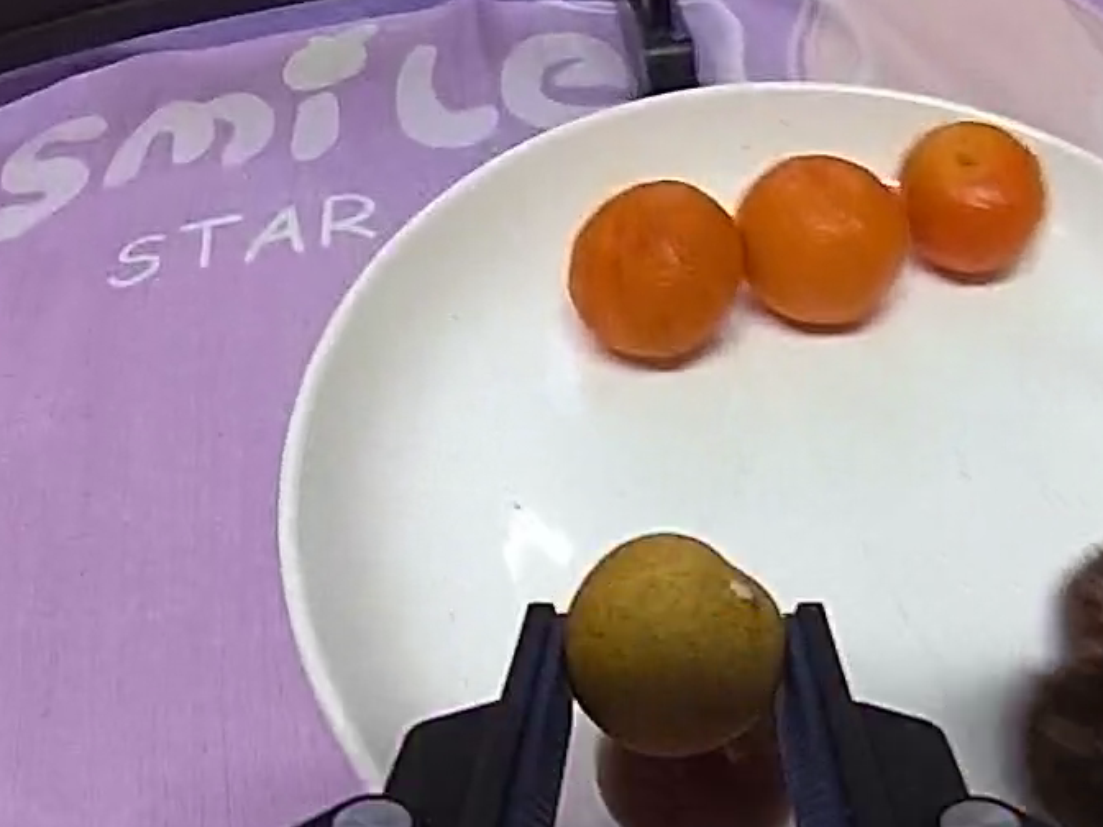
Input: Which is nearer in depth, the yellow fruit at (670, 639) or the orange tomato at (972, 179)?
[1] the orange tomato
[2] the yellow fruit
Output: [2] the yellow fruit
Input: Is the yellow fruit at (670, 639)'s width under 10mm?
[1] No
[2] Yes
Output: [1] No
